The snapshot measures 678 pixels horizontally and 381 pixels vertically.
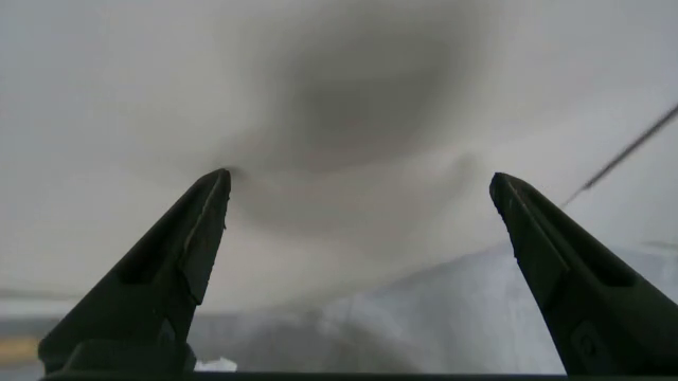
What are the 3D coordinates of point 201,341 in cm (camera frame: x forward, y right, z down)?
(75.1, -29.2, 33.2)

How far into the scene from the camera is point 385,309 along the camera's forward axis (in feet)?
2.14

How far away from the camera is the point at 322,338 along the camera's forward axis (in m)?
0.68

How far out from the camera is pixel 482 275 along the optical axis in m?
0.62

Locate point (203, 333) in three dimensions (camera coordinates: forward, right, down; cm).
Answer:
(76.2, -29.1, 32.0)

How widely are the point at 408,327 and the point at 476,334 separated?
4.55 inches

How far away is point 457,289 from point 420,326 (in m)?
0.10

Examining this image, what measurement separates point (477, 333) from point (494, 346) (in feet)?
0.10

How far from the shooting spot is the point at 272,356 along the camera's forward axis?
27.38 inches

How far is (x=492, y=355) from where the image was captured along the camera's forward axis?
1.886 ft

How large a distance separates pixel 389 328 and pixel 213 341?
38.7 cm

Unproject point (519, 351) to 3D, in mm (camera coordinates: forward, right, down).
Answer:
(565, 301, 268)

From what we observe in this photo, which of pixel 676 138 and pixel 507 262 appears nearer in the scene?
pixel 676 138

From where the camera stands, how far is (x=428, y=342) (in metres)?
0.61

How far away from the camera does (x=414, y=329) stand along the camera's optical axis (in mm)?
626

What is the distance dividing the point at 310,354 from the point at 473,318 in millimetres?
311

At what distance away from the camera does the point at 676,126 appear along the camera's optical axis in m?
0.22

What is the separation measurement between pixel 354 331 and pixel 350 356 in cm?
4.4

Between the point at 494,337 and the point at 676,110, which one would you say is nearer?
the point at 676,110

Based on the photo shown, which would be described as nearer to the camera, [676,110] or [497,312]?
[676,110]

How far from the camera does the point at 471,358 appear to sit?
58.3cm
